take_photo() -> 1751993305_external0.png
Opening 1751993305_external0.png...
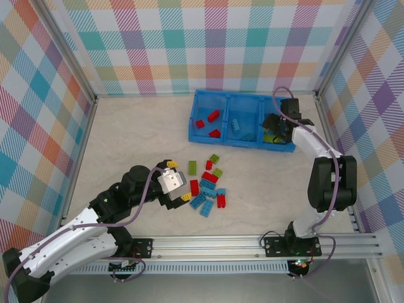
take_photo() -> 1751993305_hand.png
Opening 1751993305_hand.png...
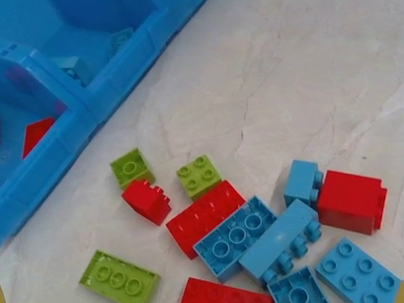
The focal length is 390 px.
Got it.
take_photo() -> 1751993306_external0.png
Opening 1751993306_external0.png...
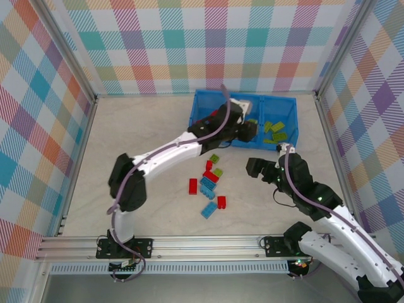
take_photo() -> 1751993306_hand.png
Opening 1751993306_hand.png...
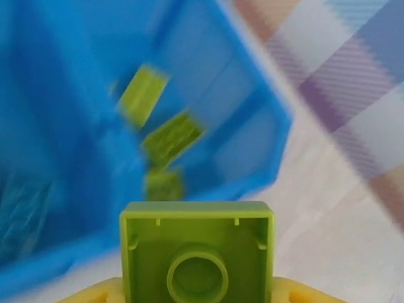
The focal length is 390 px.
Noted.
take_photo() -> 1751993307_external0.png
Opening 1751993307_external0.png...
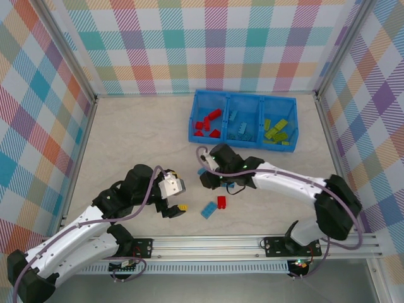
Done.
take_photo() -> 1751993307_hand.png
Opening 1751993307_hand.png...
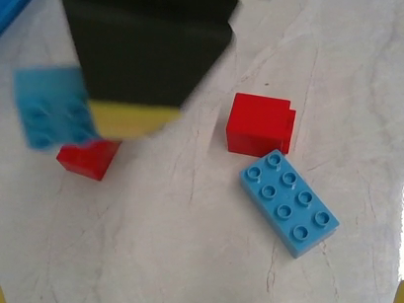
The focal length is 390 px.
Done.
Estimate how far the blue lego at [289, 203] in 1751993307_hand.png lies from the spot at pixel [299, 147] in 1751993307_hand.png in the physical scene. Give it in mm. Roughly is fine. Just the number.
55
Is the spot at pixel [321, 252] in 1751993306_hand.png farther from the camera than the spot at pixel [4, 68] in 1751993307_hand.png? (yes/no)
yes
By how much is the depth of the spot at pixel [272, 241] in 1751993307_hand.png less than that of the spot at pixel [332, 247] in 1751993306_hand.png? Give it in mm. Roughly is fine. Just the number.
175
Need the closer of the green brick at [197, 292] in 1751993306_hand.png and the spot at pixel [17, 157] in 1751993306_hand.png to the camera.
green brick at [197, 292] in 1751993306_hand.png
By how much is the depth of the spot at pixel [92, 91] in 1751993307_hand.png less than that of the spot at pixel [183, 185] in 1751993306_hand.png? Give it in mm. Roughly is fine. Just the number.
237
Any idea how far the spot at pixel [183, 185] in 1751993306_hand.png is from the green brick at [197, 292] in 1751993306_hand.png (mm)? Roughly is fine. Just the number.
286
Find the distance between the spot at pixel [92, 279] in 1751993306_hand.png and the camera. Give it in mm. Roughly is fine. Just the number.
303
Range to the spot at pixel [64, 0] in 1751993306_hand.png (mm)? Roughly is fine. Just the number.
276
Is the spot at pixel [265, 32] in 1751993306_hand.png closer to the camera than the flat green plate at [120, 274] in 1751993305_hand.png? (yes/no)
no
